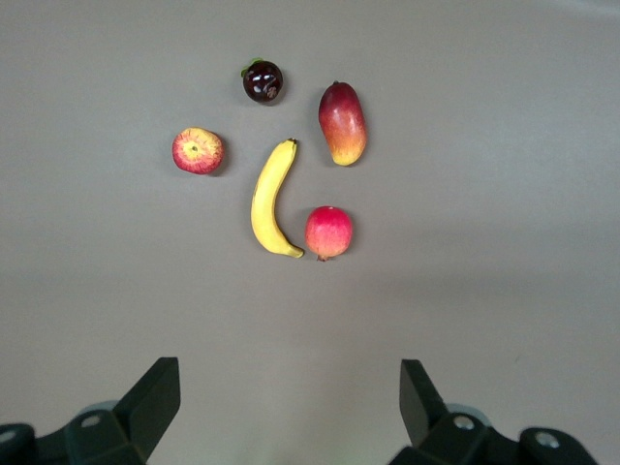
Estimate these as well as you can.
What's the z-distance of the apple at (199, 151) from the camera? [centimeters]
55.8
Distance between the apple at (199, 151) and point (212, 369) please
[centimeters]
38.8
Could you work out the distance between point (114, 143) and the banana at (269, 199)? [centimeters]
28.2
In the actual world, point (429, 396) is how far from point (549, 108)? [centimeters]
63.2
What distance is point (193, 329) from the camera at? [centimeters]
66.9
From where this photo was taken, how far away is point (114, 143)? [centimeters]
62.4
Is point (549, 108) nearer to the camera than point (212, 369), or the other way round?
point (549, 108)
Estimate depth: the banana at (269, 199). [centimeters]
59.1
